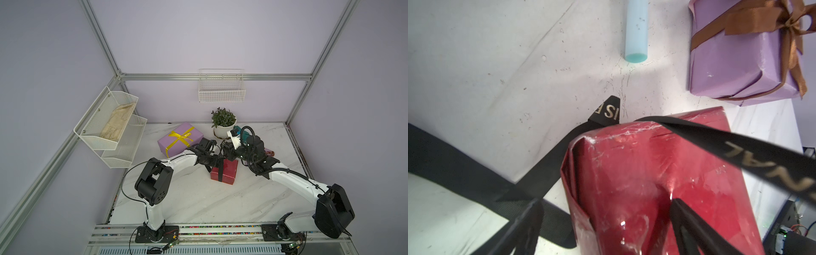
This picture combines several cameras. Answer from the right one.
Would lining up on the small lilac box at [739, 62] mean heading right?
yes
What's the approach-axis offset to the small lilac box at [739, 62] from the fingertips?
~11.1 cm
